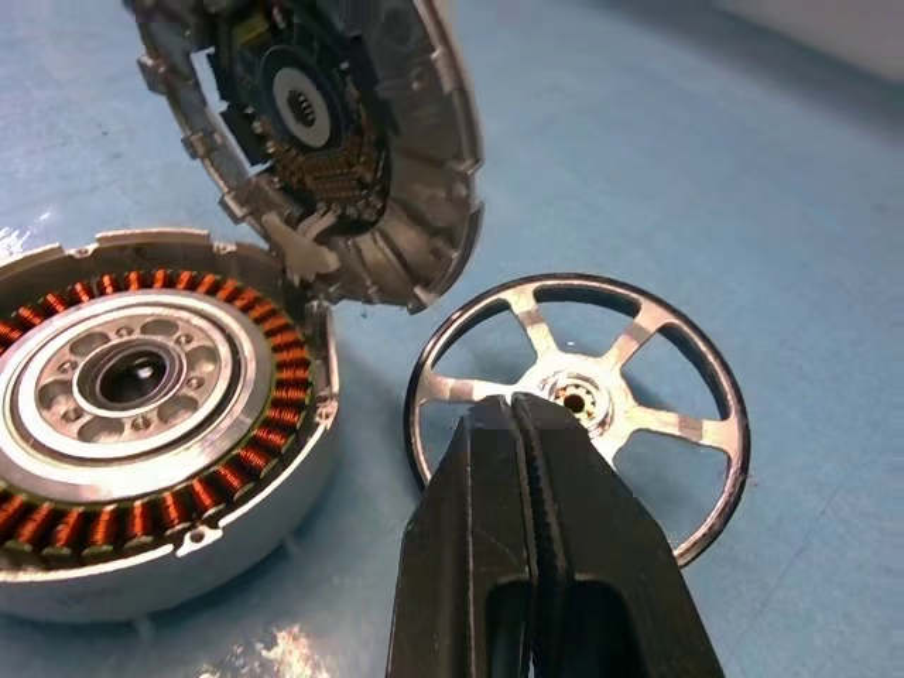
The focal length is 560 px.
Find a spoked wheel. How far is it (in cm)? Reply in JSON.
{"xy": [588, 384], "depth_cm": 14.0}
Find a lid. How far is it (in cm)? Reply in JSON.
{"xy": [336, 140], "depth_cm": 11.4}
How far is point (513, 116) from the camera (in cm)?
28.9
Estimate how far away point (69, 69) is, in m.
0.275
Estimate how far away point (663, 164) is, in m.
0.274
